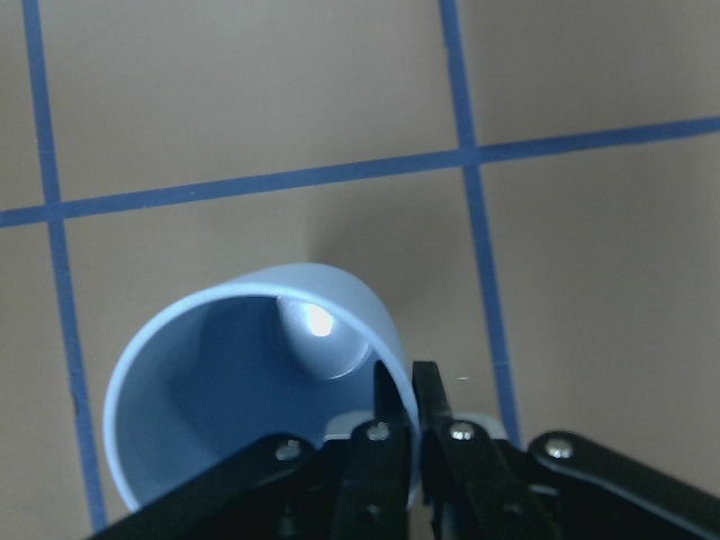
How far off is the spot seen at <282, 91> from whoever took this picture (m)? 0.299 m
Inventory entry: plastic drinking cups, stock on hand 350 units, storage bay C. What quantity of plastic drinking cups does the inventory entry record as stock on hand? 350 units
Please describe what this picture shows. A black robotic gripper is holding the rim of a light blue cup above a pale surface marked with a grid of blue lines.
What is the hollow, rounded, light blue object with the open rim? A cup
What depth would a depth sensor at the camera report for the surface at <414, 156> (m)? 0.298 m
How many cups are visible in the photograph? There is one cup.
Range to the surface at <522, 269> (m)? 0.296 m
